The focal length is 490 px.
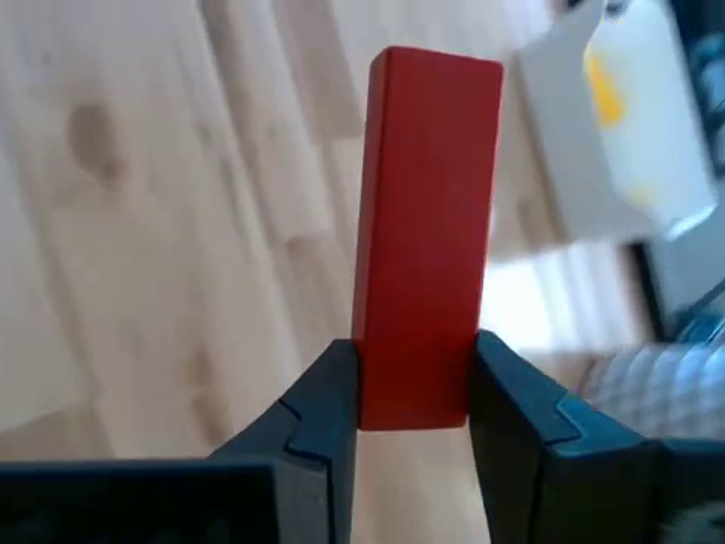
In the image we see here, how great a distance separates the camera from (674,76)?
1.467 feet

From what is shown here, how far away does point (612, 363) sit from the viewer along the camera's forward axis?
0.414 meters

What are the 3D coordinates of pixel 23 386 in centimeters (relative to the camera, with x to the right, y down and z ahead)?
(-12.4, 4.2, 17.7)

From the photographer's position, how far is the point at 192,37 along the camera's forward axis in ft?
0.779

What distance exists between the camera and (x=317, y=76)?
0.283 metres

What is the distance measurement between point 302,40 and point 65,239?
0.170m

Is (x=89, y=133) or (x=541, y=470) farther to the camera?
(x=89, y=133)

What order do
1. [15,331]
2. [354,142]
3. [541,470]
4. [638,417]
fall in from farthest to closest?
[638,417] > [354,142] > [15,331] > [541,470]

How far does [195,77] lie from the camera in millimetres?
236

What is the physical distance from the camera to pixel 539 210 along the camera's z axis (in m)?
0.416

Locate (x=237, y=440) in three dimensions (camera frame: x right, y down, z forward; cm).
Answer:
(-1.6, 2.2, 6.3)

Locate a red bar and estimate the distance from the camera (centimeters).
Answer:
(426, 227), 9.5 centimeters

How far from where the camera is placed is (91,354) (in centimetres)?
19.2

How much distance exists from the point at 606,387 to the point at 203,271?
1.108 ft

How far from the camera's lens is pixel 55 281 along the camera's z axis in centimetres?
18.7

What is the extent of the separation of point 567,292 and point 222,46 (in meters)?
0.333

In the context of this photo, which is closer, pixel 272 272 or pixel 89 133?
pixel 89 133

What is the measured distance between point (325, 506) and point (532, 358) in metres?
0.348
